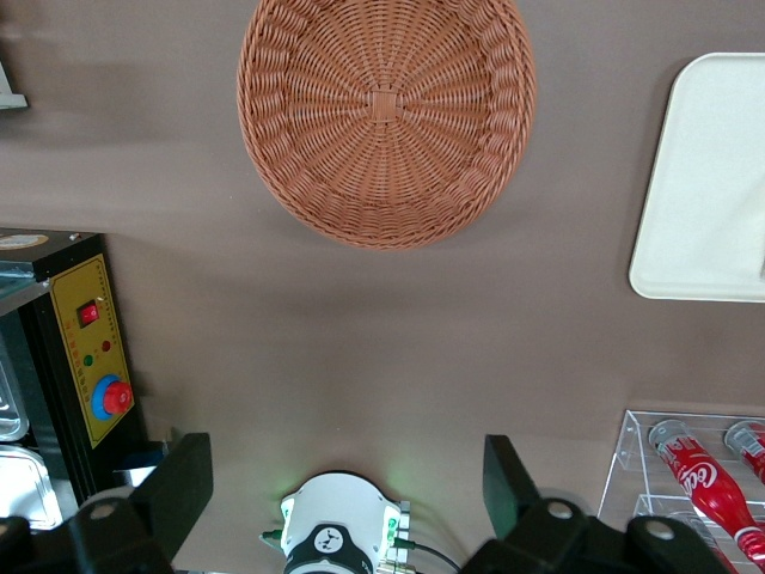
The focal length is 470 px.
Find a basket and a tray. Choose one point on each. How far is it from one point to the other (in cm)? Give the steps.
Basket: pixel (385, 114), depth ≈ 49.6 cm
Tray: pixel (705, 179), depth ≈ 50.8 cm
Offset across the image ≈ 35.9 cm
Depth offset = 50.8 - 49.6 = 1.2 cm
Total distance = √(offset across the image² + depth offset²) = √(35.9² + 1.2²) = 35.9 cm
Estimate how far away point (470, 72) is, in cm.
47.4
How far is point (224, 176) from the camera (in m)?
0.545
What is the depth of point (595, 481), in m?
0.686
